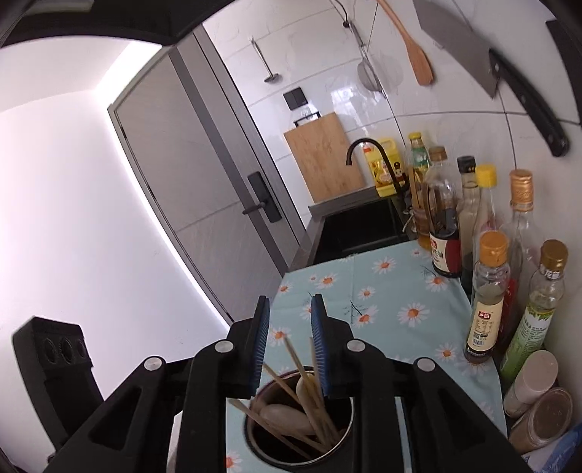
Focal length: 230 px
(1) Tell me the depth offset from the spot at <326, 361> to the spot at <262, 134>.
Solution: ~96.7cm
(2) Work out whether the spot at <170, 306> or the spot at <459, 270> is the more distant one.
Solution: The spot at <170, 306>
(3) Please determine how far apart the spot at <170, 306> and the spot at <413, 328> are.
Solution: ~152.5cm
(4) Let me know the depth of the spot at <393, 174>.
Solution: ~83.5cm
(5) Depth estimate for the spot at <413, 328>, please.
Solution: ~35.4cm
